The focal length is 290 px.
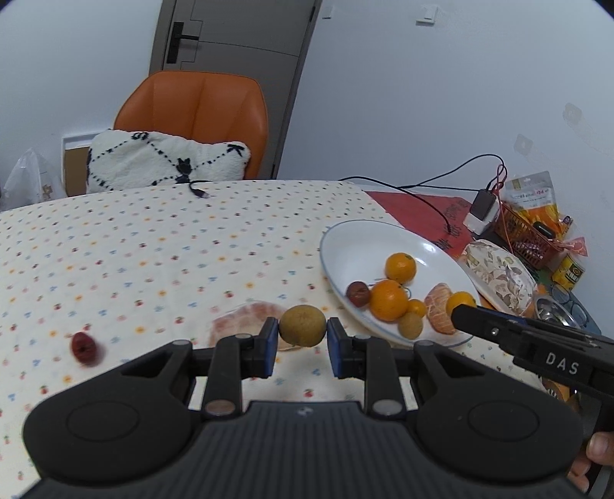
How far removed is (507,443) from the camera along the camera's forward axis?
3.8 centimetres

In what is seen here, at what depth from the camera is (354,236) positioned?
0.36 m

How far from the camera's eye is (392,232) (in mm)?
384

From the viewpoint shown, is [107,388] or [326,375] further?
[326,375]

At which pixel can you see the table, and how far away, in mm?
(134, 238), 298 mm

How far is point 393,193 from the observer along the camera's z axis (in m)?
0.62

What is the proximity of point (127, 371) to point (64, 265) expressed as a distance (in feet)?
0.86

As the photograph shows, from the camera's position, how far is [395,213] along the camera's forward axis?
0.53 metres

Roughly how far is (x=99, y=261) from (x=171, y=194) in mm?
173

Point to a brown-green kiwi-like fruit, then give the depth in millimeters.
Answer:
(302,326), 150 millimeters

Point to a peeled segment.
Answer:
[439, 312]

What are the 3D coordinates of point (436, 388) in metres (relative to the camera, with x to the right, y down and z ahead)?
(0.036, 0.036, 0.065)

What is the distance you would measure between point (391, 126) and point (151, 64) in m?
1.24

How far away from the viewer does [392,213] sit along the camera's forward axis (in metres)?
0.52

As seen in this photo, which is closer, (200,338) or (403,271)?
(200,338)

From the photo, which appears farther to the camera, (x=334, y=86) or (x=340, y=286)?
(x=334, y=86)

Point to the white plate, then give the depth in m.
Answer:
[345,246], 0.345 m

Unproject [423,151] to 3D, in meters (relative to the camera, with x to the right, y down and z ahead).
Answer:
(0.442, -0.388, 0.938)

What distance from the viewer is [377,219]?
1.584ft

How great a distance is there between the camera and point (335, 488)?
1.45 inches

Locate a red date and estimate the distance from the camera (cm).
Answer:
(82,346), 16.0 cm

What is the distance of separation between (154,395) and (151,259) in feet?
0.84
